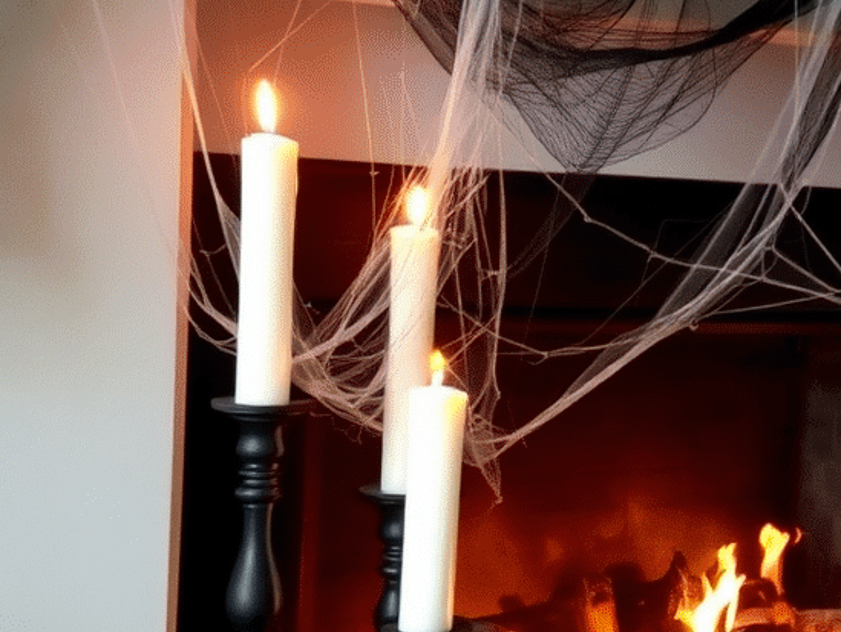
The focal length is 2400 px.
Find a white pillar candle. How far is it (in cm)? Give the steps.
Location: (265, 258)
Opposite edges: (264, 404), (268, 82)
Span in the image = √((268 - 264)² + (404 - 82)²) = 322 px
Real span ≈ 22.2 cm
Depth = focal length · real span / span in the image = 2400 · 22.2 / 322 = 165.5 cm
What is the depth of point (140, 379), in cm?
166.9
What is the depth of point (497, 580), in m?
2.108
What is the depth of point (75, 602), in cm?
166.2
